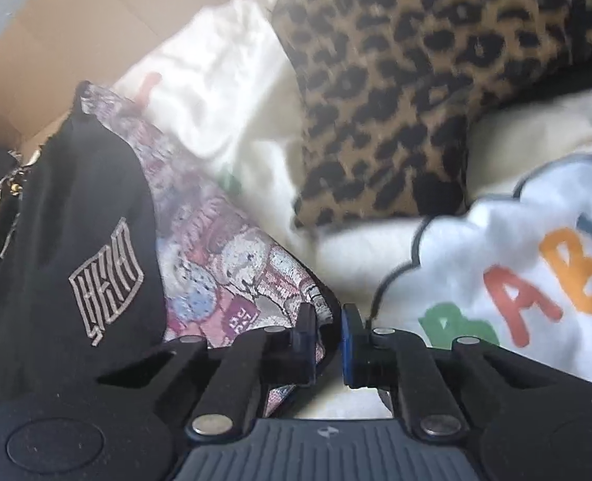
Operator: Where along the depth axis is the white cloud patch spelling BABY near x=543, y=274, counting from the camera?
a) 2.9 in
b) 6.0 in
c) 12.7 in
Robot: b
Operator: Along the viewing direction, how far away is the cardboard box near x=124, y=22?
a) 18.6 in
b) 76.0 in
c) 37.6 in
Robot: a
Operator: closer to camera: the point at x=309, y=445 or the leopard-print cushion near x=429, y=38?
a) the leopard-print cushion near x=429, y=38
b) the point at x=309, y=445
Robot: b
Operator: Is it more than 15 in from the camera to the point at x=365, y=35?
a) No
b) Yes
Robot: a
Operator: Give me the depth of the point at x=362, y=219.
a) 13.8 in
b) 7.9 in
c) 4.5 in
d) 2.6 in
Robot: b
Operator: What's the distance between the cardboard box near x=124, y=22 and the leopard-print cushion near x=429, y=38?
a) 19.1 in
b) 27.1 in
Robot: a
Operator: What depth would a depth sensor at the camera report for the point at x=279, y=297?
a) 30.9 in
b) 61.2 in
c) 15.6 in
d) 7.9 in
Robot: d
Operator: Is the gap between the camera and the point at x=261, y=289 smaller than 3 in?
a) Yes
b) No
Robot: b
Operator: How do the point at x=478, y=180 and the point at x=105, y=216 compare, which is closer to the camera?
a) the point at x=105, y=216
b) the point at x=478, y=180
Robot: b
